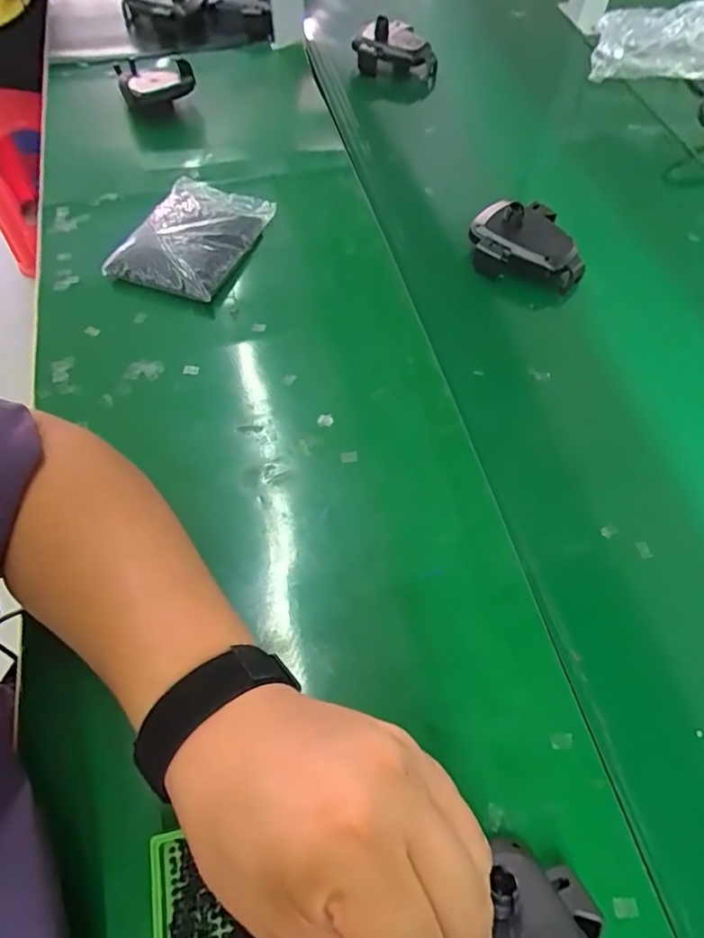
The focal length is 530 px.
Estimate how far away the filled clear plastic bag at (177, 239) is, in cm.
51.4
